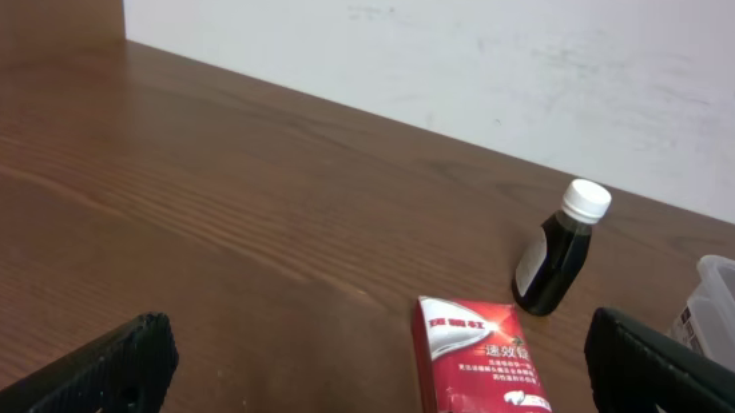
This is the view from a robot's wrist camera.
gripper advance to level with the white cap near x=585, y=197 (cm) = 20.1
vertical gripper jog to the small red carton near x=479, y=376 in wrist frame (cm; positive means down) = +13.9
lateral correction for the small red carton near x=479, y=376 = right
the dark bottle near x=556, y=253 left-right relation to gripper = right
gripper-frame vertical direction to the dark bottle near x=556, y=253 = down
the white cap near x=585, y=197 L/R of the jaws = right
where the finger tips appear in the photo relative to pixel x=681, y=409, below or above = above
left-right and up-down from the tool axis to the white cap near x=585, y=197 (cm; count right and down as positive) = [+15.4, +7.5]
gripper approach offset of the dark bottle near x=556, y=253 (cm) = 19.9
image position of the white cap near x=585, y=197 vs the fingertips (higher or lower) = higher
